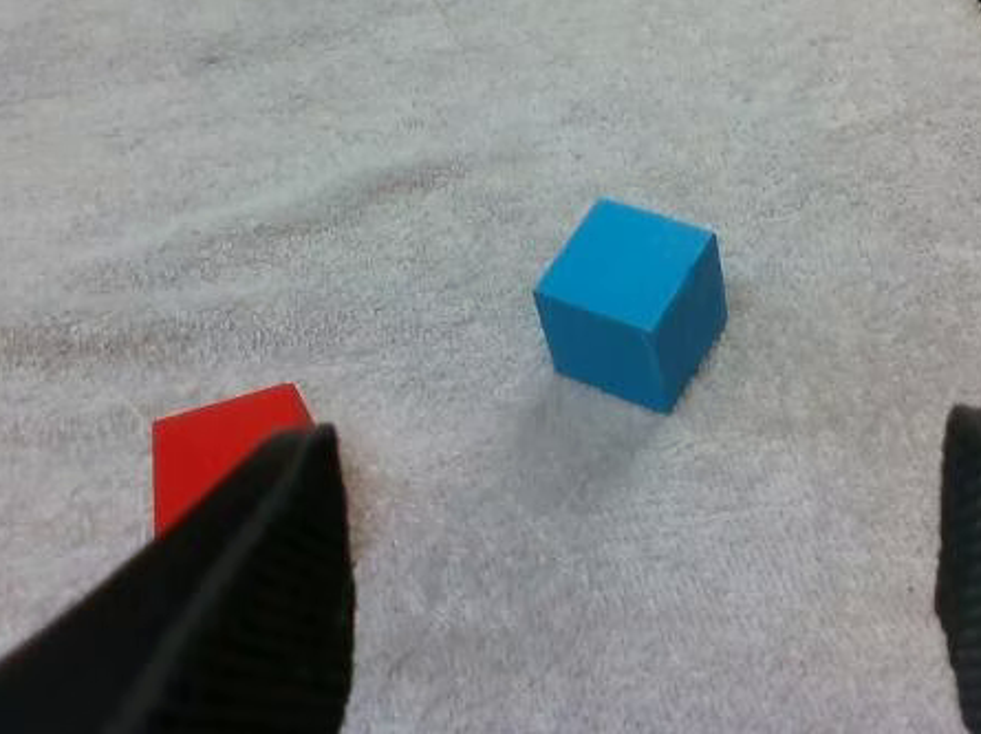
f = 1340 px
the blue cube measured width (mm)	56
